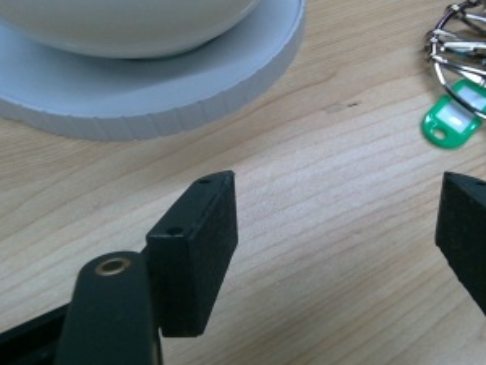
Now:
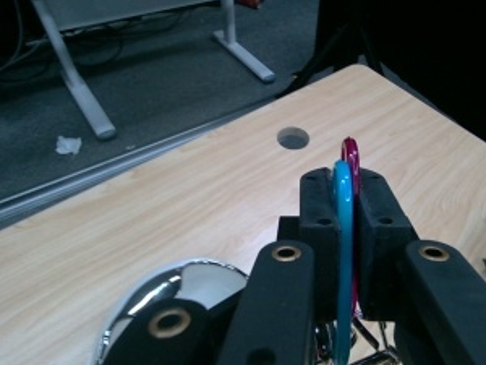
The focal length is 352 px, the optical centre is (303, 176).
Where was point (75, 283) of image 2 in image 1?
out of view
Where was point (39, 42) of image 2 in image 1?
out of view
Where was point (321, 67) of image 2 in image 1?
out of view
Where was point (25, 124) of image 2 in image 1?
out of view
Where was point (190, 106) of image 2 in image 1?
out of view
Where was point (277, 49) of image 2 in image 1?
out of view
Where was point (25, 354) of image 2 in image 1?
out of view
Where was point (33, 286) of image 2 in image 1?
out of view
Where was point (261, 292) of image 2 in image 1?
on the gripper
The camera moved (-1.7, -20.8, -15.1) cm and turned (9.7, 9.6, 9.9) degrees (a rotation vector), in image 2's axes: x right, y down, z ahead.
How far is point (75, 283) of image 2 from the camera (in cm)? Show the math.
In image 1: out of view, so can't triangulate
Depth by eye ≈ 36.2 cm
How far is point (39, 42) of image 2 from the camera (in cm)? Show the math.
In image 1: out of view, so can't triangulate
Depth by eye ≈ 156.9 cm
